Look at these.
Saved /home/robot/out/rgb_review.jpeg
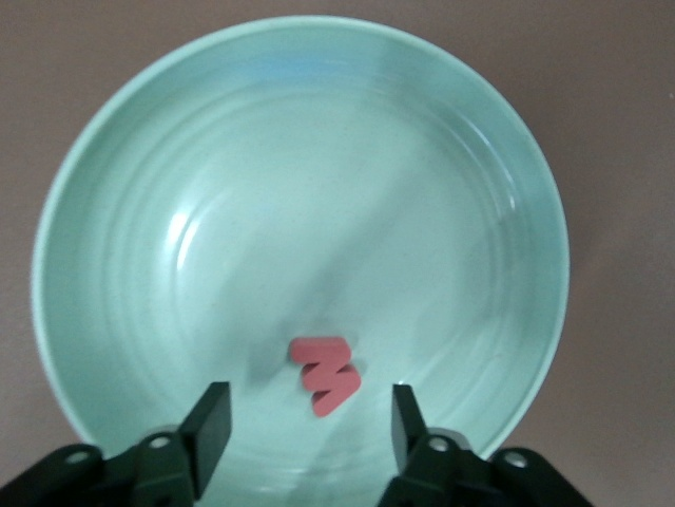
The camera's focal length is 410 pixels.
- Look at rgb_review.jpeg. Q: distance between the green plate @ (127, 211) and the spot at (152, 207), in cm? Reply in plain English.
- My estimate is 0.9cm.
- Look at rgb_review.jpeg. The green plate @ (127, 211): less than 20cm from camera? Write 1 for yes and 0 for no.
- 1
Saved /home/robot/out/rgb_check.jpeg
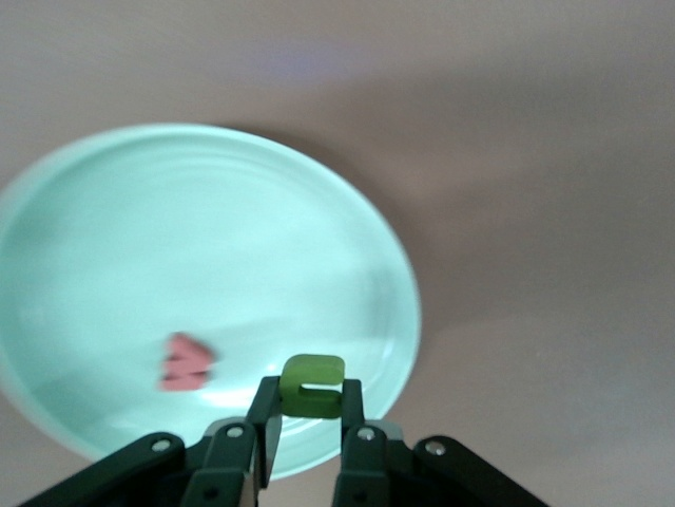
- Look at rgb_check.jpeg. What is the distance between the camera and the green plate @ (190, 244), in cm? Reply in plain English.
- I'd estimate 19.1cm.
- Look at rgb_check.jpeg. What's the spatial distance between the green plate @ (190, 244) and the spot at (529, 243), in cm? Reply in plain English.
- Estimated: 16.7cm.
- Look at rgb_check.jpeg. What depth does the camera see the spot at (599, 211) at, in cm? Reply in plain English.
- Its depth is about 20.0cm.
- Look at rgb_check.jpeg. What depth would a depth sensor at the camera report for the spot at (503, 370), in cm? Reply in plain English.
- It's roughly 23.9cm from the lens.
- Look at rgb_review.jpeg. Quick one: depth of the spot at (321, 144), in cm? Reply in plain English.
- 15.8cm or so.
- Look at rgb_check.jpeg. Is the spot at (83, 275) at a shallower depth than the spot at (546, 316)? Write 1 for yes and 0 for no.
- 1
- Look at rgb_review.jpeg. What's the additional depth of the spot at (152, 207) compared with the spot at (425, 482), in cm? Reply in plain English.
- It's 5.8cm deeper.
